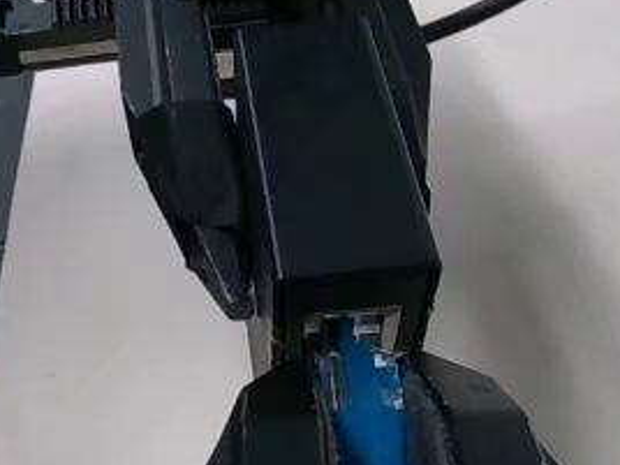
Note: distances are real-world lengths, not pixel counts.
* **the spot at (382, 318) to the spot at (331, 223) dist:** 1.2 centimetres
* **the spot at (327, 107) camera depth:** 11.0 centimetres
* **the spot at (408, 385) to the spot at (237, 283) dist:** 4.1 centimetres
